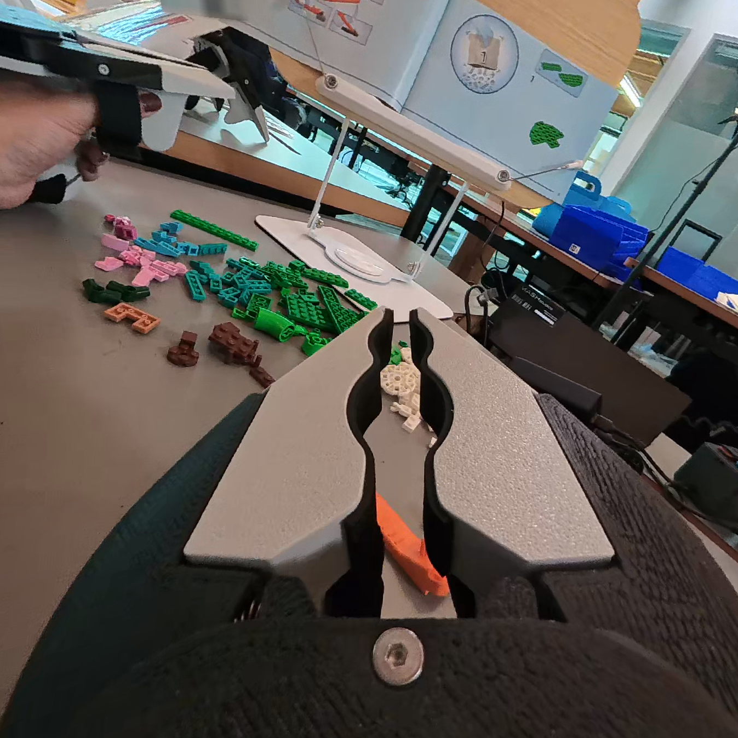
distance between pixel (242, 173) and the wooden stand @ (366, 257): 19.9 cm.
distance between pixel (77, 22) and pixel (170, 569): 72.6 cm.
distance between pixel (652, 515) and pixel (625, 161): 426.3 cm.
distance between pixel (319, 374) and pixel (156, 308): 22.9 cm.
